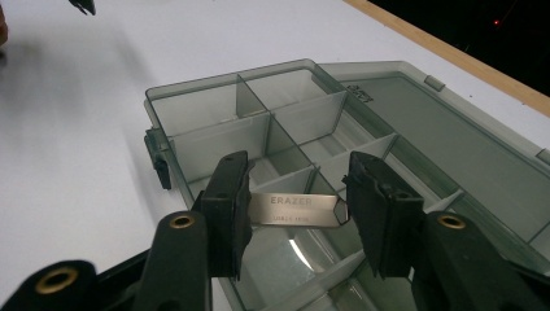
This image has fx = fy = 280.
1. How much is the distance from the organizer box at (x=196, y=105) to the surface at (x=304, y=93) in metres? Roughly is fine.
0.09
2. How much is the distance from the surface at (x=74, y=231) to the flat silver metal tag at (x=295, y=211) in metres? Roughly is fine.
0.14
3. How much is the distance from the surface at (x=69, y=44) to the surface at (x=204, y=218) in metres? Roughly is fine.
0.31
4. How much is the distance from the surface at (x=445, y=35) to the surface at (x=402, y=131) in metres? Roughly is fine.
1.35
